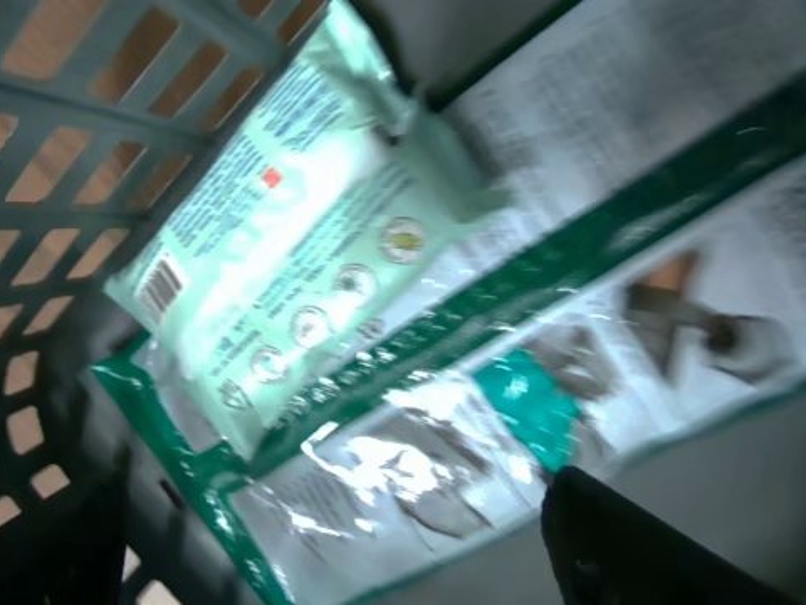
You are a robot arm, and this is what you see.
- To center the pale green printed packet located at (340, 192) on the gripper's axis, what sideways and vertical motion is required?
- Right by 0.3 cm, up by 3.0 cm.
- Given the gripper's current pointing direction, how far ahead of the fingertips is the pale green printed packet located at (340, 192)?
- 9.0 cm.
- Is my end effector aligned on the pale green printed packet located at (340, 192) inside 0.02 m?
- No.
